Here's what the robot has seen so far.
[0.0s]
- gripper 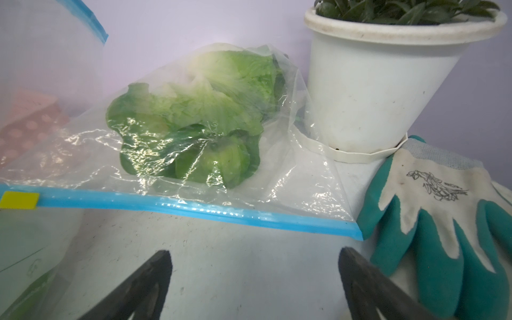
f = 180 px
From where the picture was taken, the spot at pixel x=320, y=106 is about 21 centimeters away.
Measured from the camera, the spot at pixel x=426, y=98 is 18 centimeters away.
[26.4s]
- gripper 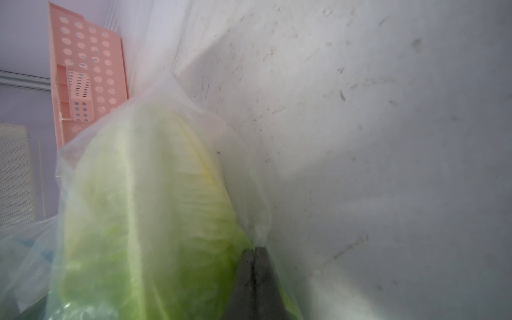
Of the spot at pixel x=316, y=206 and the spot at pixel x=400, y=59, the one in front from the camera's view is the spot at pixel x=400, y=59.
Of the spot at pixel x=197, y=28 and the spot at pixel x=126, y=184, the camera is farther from the spot at pixel x=197, y=28.
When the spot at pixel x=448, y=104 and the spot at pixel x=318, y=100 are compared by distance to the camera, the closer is the spot at pixel x=448, y=104.
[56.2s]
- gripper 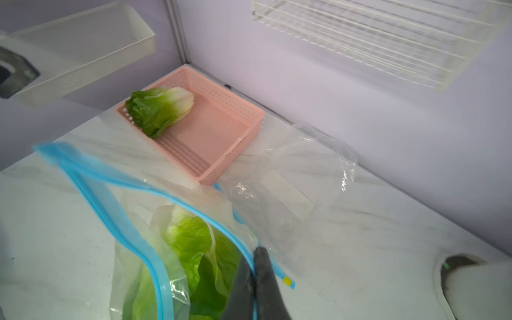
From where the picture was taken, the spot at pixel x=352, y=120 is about 47 centimeters away.
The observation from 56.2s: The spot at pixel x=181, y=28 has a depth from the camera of 68 centimeters.
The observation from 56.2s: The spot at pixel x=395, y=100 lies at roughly 39 centimeters from the camera.
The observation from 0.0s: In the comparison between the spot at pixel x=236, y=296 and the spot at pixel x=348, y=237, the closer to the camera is the spot at pixel x=236, y=296.
